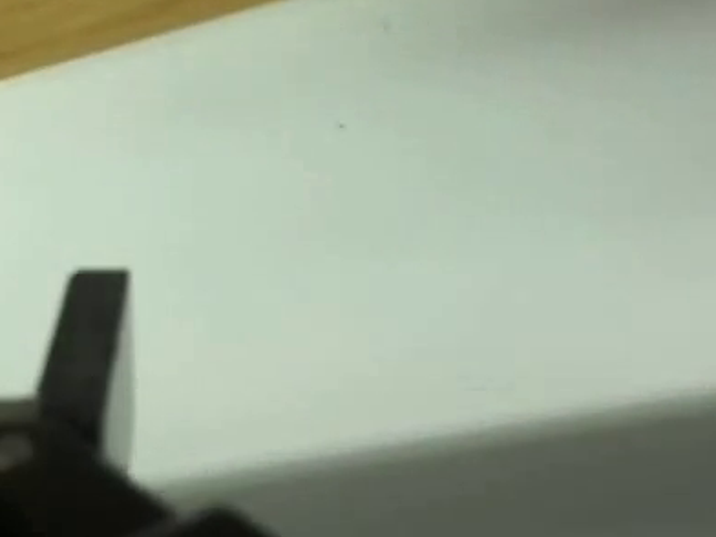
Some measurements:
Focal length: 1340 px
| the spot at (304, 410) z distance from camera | 31.4 cm. |
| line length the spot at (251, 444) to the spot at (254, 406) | 1.2 cm. |
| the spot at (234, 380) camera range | 31.0 cm. |
